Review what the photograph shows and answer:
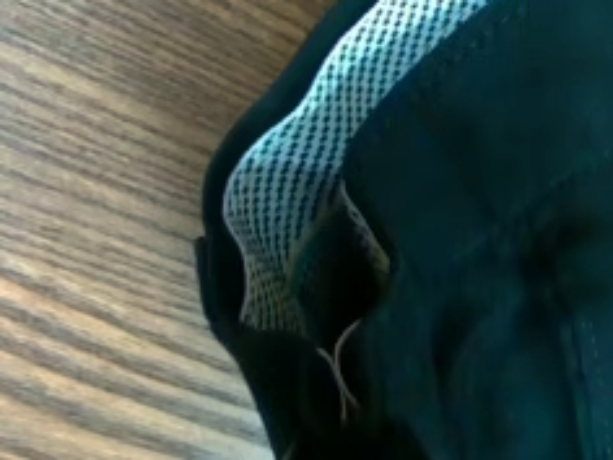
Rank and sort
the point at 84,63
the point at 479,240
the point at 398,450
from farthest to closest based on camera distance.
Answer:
the point at 479,240 → the point at 84,63 → the point at 398,450

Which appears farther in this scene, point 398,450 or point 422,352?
point 422,352

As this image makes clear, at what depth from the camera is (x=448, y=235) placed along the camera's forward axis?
13.2 centimetres

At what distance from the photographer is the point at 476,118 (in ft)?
0.414

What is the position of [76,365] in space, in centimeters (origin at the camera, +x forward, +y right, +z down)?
(13.5, -3.5, 2.0)

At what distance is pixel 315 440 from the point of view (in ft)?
0.283

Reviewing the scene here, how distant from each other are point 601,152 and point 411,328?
41mm

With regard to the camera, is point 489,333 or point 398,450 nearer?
point 398,450

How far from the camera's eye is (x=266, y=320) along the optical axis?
0.122m

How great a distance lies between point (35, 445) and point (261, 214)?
5.5cm

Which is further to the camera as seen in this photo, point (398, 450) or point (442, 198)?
point (442, 198)

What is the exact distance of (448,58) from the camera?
121 millimetres

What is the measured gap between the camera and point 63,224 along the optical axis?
0.405 ft

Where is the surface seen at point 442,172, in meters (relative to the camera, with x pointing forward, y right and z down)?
(0.129, 0.021, -0.009)

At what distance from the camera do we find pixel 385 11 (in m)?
0.115

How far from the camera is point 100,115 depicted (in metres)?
0.117

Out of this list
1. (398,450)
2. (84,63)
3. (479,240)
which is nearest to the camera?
(398,450)

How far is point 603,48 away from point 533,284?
1.58 inches

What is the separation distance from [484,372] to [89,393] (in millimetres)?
64

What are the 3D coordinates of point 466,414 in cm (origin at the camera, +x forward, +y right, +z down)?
(14.4, 2.7, 3.1)

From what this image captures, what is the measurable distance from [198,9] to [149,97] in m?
0.014

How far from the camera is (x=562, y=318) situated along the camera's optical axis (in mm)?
141
